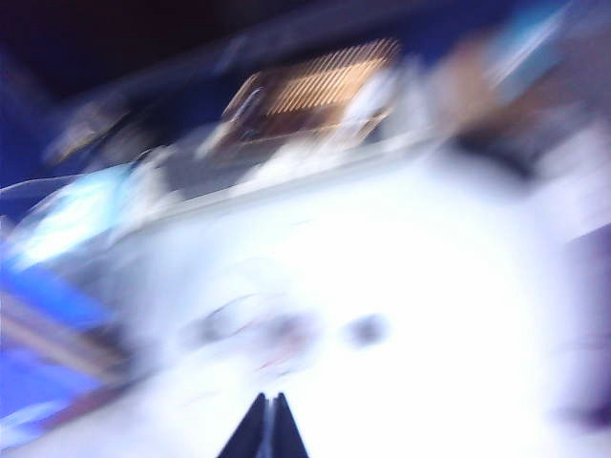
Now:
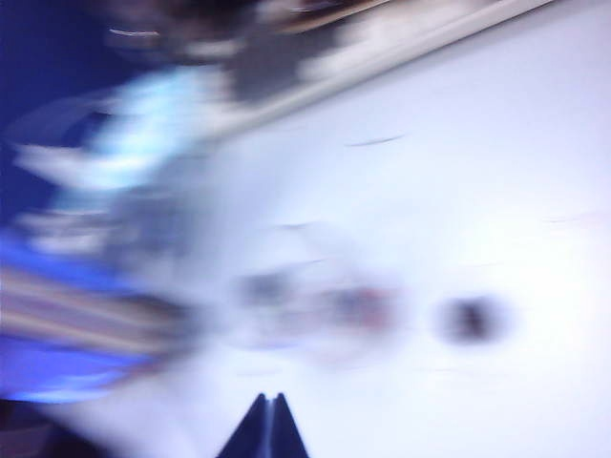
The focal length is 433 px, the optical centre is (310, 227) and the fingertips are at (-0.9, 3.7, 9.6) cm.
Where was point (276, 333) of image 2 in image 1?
[217, 360]
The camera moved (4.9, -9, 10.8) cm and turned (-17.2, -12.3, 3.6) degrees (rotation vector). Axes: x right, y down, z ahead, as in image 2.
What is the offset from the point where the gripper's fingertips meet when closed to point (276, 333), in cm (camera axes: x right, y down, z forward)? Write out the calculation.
Same point in image 1: (217, 360)
Lens distortion: small
With the camera's turn undone = (217, 360) rotated by (17.2, 12.3, -3.6) degrees = (318, 227)
Shift in y = 227 - 333 = -106 px
Pixels from centre = 227 - 227 = 0 px
Depth = (focal length × move down - pixels from centre × move ahead) / shift = (433 × (-9) - 0 × 10.8) / (-106) = (-3897 - 0) / (-106) = -3897 / (-106) = 36.8 cm
Right of the camera = (x - centre x) × depth / focal length = (276 - 310) × 36.8 / 433 = -2.9 cm
Down from the camera = (y - centre y) × depth / focal length = (333 - 227) × 36.8 / 433 = 9.0 cm
Offset = (right, down, depth) - fingertips = (-2.9, 9.0, 36.8) - (-0.9, 3.7, 9.6) = (-2.0, 5.3, 27.2) cm
Between the fingers? no
